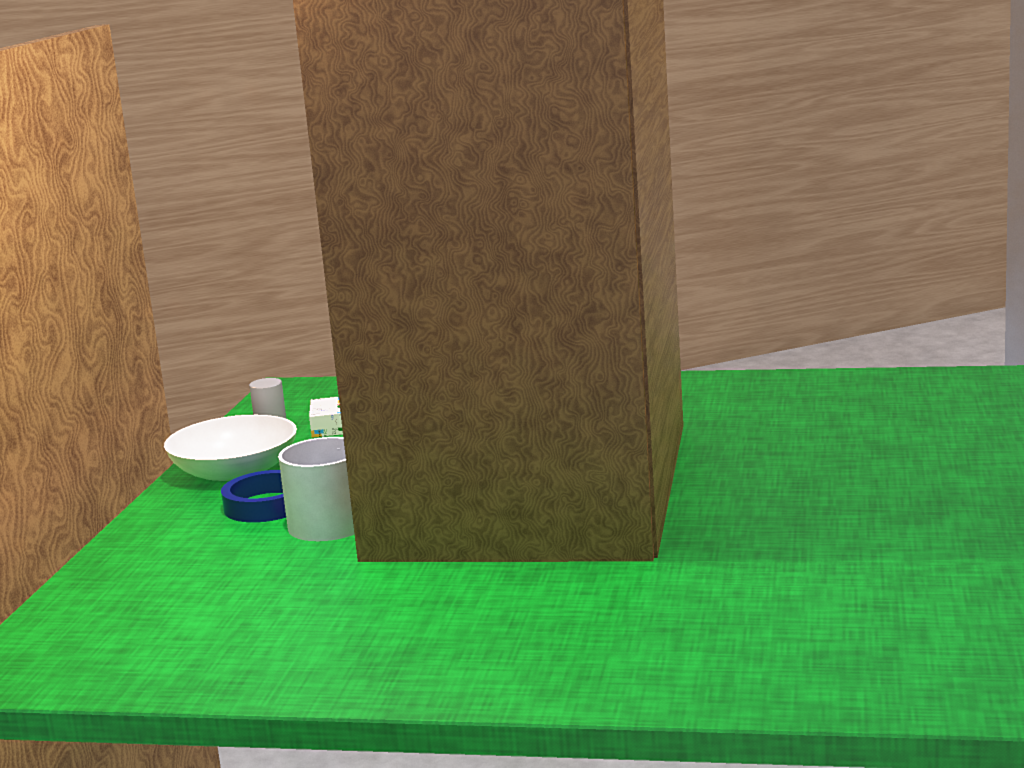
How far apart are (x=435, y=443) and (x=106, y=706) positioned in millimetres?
397

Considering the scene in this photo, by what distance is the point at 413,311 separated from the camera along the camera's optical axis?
4.998 ft

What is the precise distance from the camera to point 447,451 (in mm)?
1562

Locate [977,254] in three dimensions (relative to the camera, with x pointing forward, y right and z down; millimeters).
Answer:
(5325, 1540, -428)

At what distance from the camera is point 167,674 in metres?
1.414

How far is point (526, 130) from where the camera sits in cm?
145.1

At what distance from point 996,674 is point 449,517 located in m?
0.544

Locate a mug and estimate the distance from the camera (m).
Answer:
(316, 489), 1.658 m

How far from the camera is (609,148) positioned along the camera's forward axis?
1.444 m

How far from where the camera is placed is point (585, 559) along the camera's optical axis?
1.574 metres

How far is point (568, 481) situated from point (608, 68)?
15.58 inches

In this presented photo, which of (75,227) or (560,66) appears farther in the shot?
(75,227)

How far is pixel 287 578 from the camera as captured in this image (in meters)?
1.591

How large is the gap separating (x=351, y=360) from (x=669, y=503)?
1.262 feet

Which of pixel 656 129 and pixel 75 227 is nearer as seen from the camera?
pixel 656 129

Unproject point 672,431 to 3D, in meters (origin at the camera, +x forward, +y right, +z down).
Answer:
(1.773, 0.177, 0.052)

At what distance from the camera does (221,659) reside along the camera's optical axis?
1.434m

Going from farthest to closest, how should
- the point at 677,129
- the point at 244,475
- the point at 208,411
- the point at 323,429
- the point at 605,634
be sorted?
the point at 677,129 > the point at 208,411 > the point at 323,429 > the point at 244,475 > the point at 605,634
